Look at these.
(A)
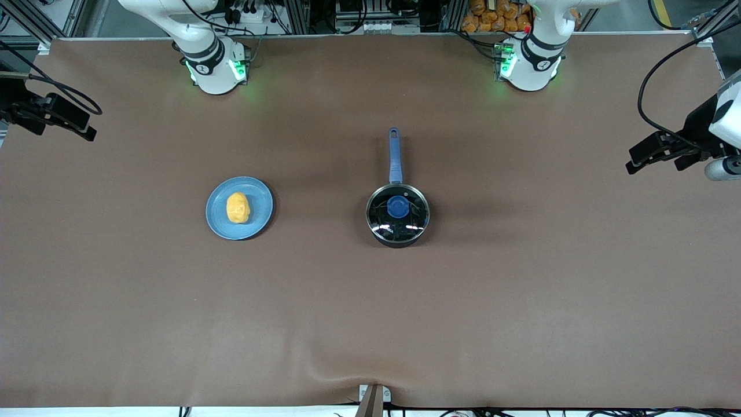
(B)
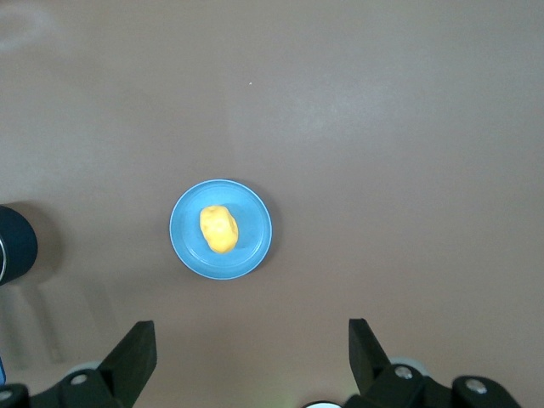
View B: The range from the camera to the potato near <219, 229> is 588 mm.
